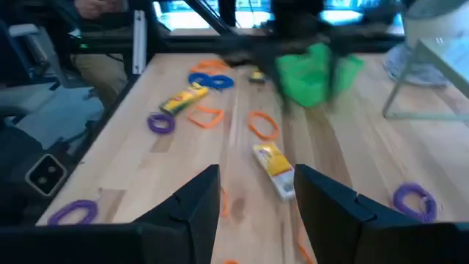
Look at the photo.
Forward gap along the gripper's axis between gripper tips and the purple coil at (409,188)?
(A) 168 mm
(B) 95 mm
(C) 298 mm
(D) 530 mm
(A) 168 mm
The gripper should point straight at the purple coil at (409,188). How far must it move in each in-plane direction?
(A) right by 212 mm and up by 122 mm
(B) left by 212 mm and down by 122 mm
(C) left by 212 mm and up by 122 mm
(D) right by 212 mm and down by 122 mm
(D) right by 212 mm and down by 122 mm
